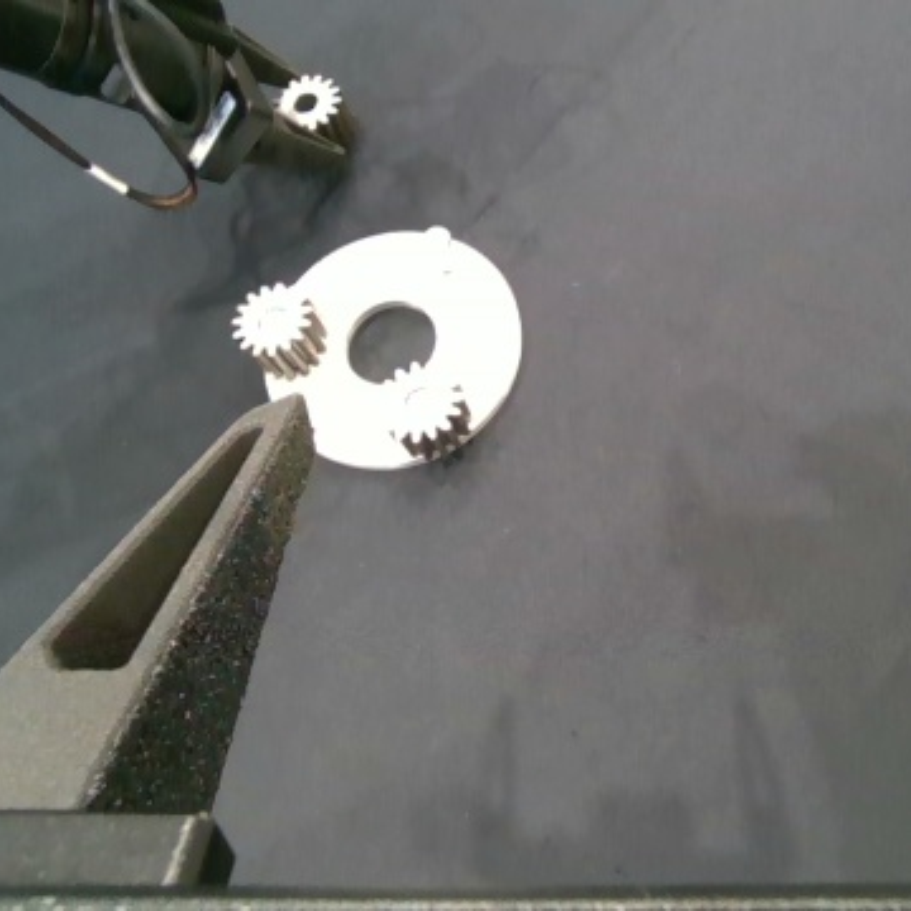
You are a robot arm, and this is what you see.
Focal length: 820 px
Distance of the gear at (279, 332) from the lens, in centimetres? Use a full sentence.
In this image, the depth of the gear at (279, 332) is roughly 41.8 centimetres.
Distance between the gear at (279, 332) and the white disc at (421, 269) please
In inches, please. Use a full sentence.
The estimated distance from the white disc at (421, 269) to the gear at (279, 332) is 3.2 inches.
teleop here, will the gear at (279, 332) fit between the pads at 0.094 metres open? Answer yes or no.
Yes.
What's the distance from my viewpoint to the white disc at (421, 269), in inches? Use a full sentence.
The white disc at (421, 269) sits 17.5 inches from the camera.
